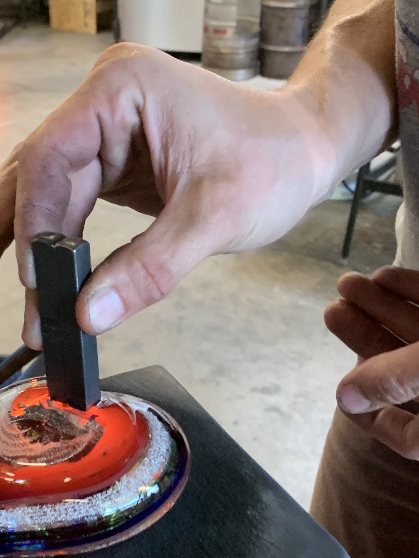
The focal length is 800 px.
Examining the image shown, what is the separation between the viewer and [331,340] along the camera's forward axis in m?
2.39

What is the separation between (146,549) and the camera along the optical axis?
460 mm

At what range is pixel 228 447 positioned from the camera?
1.85ft

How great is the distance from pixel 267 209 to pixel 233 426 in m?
1.40

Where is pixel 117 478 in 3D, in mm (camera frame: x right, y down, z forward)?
(-59, 128, 499)

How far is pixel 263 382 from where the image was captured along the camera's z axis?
2.17 metres

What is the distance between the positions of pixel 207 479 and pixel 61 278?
0.54 ft

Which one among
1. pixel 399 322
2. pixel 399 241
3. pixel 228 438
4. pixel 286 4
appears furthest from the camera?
pixel 286 4

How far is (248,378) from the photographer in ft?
7.16

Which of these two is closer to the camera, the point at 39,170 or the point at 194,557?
the point at 194,557

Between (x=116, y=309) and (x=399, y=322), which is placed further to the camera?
(x=399, y=322)

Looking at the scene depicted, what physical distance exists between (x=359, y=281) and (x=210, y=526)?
387mm

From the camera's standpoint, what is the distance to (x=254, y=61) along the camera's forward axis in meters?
4.67

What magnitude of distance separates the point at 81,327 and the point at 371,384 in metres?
0.23

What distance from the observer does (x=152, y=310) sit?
2.53 metres

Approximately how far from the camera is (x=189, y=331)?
2.40m

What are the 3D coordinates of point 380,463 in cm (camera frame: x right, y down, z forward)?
(19, 20, 88)

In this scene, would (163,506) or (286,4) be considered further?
(286,4)

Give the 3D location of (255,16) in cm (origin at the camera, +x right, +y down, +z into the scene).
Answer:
(25, -150, 481)

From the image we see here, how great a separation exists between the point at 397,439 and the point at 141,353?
5.30 ft

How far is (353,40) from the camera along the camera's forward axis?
834mm

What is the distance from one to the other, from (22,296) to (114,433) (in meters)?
2.20

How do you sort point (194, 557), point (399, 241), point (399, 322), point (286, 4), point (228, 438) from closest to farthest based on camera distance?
point (194, 557)
point (228, 438)
point (399, 322)
point (399, 241)
point (286, 4)
